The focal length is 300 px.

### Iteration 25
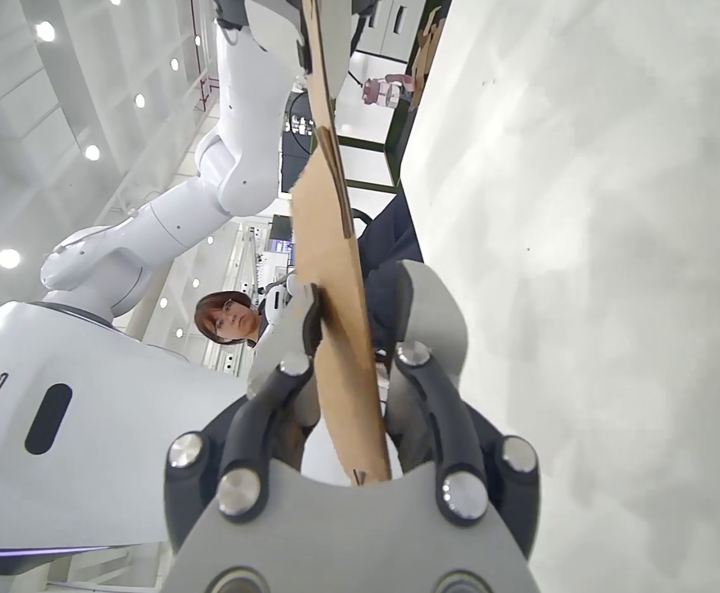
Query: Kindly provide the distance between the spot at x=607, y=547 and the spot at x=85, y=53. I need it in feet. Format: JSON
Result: {"answer_ft": 20}
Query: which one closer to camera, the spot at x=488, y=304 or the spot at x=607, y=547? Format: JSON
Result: {"answer": "spot at x=607, y=547"}
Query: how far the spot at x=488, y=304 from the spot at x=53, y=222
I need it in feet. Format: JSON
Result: {"answer_ft": 18}
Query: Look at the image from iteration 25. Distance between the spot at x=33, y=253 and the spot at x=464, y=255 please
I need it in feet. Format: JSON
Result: {"answer_ft": 17}
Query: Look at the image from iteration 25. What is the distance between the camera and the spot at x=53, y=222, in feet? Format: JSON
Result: {"answer_ft": 12}

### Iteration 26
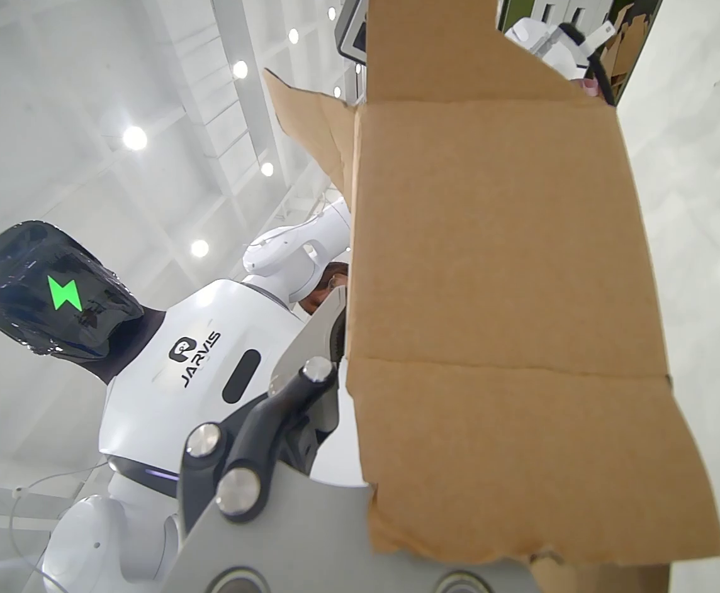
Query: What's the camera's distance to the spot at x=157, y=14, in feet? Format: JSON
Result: {"answer_ft": 11}
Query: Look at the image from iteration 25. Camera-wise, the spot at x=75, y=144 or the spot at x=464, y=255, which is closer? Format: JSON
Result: {"answer": "spot at x=464, y=255"}
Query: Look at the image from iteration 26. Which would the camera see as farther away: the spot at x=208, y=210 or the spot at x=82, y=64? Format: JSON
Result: {"answer": "spot at x=208, y=210"}
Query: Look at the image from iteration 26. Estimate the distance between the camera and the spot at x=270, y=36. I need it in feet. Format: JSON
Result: {"answer_ft": 14}
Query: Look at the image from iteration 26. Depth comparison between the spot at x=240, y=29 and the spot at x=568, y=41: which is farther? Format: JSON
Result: {"answer": "spot at x=240, y=29"}
